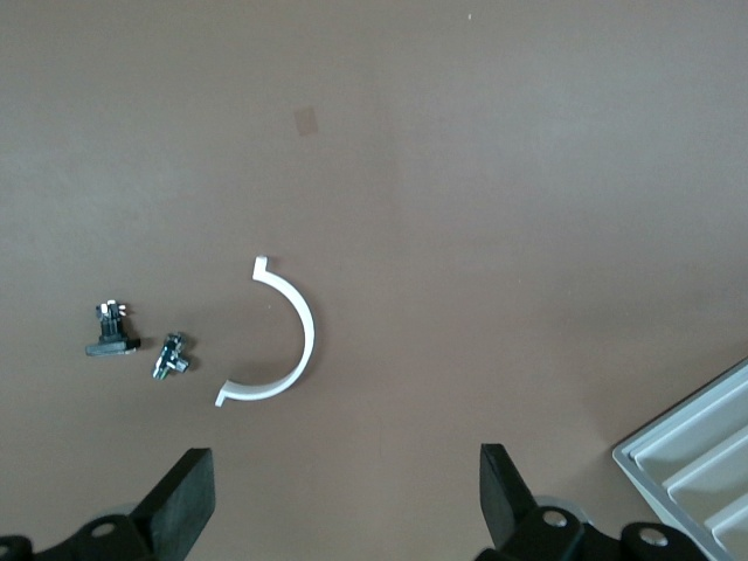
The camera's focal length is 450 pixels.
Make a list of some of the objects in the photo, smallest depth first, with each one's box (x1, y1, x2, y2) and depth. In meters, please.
1. gray plastic tray: [614, 359, 748, 561]; 0.546 m
2. black metal connector: [152, 332, 191, 380]; 0.552 m
3. white curved plastic part: [215, 256, 314, 407]; 0.559 m

